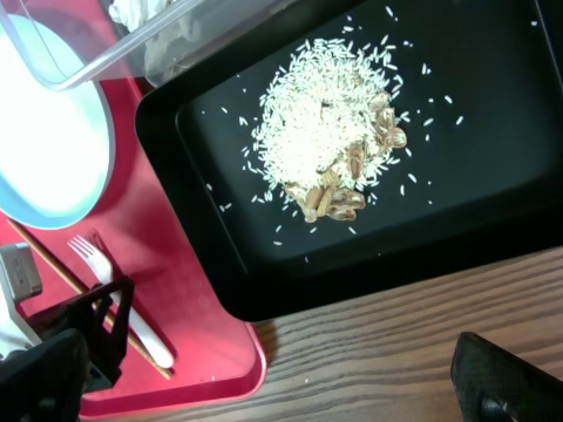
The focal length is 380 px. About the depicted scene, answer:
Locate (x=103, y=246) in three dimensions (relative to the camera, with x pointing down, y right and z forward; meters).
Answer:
(0.035, -0.173, 0.364)

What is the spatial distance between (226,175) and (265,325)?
139 mm

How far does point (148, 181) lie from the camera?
1.077 feet

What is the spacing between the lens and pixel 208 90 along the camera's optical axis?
288mm

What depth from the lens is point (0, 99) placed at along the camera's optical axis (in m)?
0.34

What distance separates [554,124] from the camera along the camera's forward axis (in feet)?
0.77

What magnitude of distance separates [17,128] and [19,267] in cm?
15.7

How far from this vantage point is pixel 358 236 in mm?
289

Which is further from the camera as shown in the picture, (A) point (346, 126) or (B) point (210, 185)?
(B) point (210, 185)

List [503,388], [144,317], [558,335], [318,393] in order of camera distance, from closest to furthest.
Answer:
1. [503,388]
2. [558,335]
3. [318,393]
4. [144,317]

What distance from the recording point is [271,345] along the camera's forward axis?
0.35 meters

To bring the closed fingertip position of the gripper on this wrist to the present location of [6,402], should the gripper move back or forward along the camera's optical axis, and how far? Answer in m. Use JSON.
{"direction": "back", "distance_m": 0.030}

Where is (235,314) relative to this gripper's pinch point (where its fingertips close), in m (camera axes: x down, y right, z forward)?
(0.046, -0.033, 0.202)

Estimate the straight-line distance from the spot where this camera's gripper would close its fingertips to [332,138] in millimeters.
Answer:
192

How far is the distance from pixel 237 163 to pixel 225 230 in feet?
0.19

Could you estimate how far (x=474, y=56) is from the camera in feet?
0.77

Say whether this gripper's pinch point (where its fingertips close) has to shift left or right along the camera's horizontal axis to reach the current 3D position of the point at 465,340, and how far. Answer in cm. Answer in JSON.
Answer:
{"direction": "right", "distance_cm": 4.7}

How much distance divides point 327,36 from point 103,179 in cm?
21.7

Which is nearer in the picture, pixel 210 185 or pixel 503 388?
pixel 503 388

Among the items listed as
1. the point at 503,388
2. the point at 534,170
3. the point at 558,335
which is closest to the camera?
the point at 503,388

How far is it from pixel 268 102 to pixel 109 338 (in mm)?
220

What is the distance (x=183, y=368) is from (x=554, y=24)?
0.40 meters

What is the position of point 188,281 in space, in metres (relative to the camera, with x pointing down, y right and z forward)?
(0.065, -0.086, 0.348)

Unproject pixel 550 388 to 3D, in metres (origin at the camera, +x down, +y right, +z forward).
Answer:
(0.031, 0.046, 0.066)

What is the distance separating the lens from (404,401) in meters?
0.32

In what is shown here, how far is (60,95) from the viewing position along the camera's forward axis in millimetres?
322

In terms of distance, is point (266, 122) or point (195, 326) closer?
point (266, 122)
